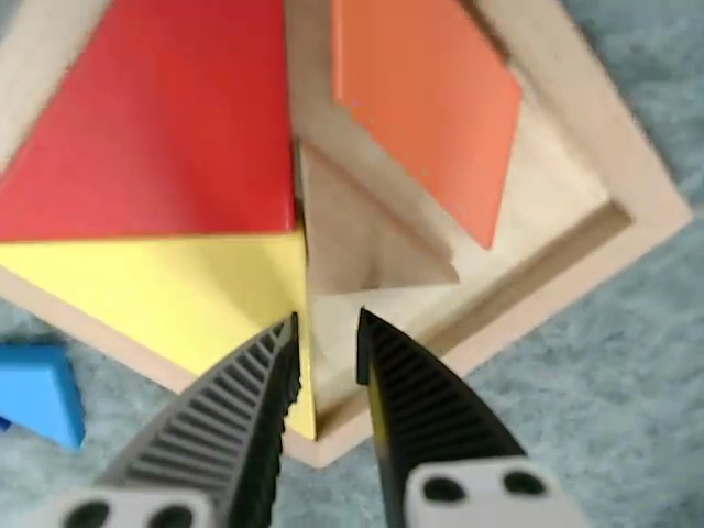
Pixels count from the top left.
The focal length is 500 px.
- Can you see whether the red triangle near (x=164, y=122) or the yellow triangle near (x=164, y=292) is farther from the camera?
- The yellow triangle.
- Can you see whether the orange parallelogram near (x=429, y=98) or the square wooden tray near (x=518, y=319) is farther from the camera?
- The square wooden tray.
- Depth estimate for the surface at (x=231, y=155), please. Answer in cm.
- 9.4 cm.
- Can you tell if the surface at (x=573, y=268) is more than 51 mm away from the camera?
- Yes.
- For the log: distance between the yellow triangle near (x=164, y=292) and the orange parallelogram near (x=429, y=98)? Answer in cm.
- 7.0 cm.
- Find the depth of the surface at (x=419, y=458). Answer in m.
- 0.080 m.
